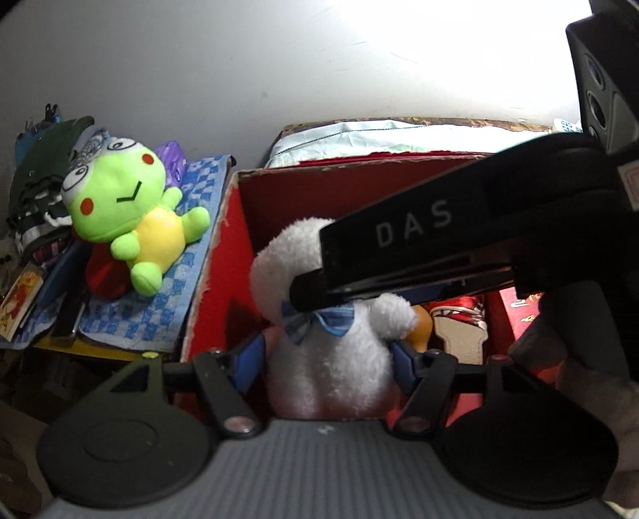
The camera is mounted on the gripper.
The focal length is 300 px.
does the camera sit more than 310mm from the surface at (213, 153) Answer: Yes.
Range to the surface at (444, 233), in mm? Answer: 58mm.
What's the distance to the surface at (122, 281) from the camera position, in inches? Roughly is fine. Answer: 12in.
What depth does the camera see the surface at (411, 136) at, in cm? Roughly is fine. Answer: 47cm.
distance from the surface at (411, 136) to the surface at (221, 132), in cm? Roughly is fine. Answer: 40cm.
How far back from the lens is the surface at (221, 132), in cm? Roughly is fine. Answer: 57cm.
